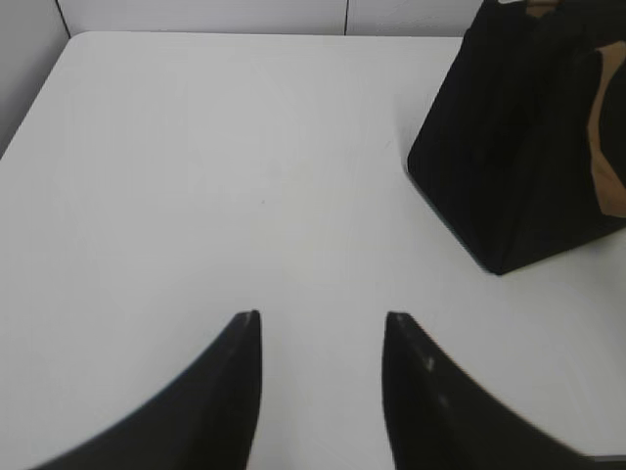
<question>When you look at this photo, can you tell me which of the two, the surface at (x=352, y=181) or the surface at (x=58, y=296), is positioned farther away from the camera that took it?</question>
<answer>the surface at (x=352, y=181)</answer>
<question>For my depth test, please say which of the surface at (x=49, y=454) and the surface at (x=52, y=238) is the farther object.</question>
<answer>the surface at (x=52, y=238)</answer>
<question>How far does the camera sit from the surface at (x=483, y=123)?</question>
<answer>36.1 cm</answer>
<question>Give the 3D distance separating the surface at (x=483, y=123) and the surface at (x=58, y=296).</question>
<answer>34.0 cm</answer>
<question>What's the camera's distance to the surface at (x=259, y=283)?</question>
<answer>37.1 cm</answer>
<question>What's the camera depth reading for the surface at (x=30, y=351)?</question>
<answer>32.8 cm</answer>
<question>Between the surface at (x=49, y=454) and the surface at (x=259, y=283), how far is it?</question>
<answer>16.8 cm</answer>
